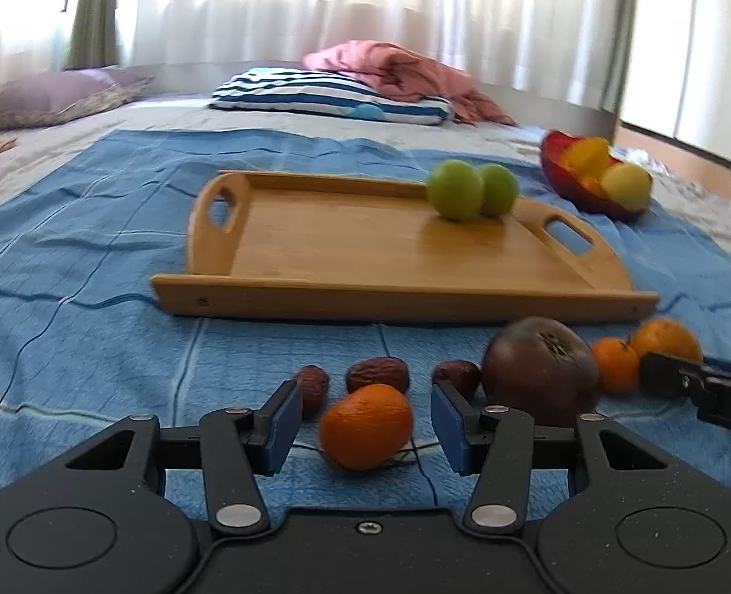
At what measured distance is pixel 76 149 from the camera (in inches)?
24.87

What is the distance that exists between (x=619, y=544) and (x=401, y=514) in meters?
0.035

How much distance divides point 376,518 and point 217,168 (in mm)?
498

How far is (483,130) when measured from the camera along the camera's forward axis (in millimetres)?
1291

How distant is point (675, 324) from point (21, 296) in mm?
449

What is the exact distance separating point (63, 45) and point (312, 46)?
1.025 metres

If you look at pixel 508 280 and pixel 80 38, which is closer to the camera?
pixel 508 280

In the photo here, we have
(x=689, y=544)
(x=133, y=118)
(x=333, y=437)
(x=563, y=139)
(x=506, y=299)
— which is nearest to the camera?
(x=689, y=544)

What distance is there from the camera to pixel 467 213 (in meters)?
0.430

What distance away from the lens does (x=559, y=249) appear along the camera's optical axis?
0.402 metres

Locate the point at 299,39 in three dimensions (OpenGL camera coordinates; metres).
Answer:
(-0.266, 1.025, -1.512)

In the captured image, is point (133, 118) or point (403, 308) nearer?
point (403, 308)

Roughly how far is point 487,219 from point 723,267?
377 millimetres

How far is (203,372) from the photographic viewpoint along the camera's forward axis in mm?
209

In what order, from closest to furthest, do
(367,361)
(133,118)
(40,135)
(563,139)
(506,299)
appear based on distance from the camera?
(367,361) < (506,299) < (563,139) < (40,135) < (133,118)

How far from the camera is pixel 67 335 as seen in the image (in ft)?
0.713

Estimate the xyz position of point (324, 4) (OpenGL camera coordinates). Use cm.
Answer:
(-16.8, 116.4, -145.0)

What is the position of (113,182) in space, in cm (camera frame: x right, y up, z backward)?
(-30.4, 13.5, -44.8)

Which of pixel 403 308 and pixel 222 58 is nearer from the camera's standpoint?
pixel 403 308

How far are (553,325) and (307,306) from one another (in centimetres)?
14.2

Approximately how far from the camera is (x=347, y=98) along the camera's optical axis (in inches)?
44.74

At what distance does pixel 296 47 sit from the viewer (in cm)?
152.4

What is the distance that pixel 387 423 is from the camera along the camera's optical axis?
163mm
